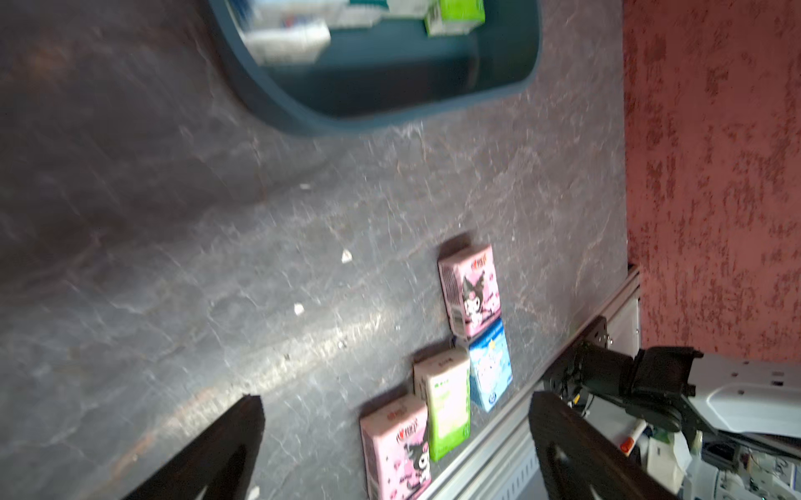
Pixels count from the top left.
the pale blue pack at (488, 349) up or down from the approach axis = down
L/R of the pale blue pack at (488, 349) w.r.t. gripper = right
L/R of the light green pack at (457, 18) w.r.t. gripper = right
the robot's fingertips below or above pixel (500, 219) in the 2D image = below
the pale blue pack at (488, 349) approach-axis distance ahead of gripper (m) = 0.143
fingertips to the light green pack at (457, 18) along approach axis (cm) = 21.7
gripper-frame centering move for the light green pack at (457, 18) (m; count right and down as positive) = (0.048, -0.141)
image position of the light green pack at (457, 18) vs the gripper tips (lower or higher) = higher
